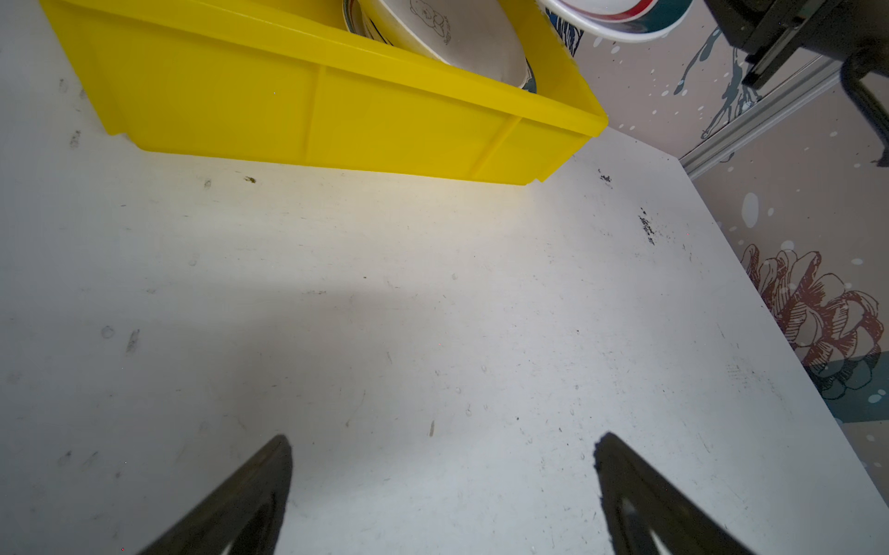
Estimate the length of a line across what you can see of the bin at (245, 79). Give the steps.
Real span ≈ 35.4 cm
Edge pixels: (86, 92), (590, 92)
Span in the image = 590 − 86 = 504 px
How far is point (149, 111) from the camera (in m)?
0.163
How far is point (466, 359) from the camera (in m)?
0.223
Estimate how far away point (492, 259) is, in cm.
28.2
